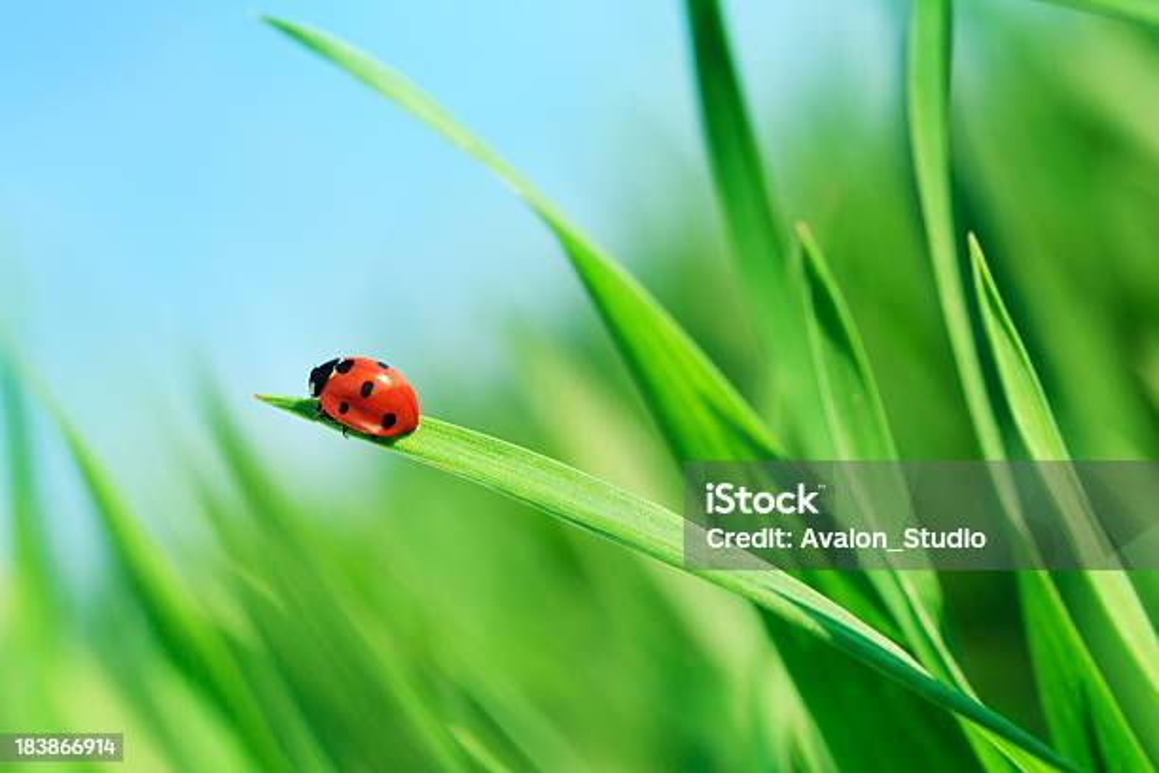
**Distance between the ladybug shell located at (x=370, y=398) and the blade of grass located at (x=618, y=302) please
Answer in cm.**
2.4 centimetres

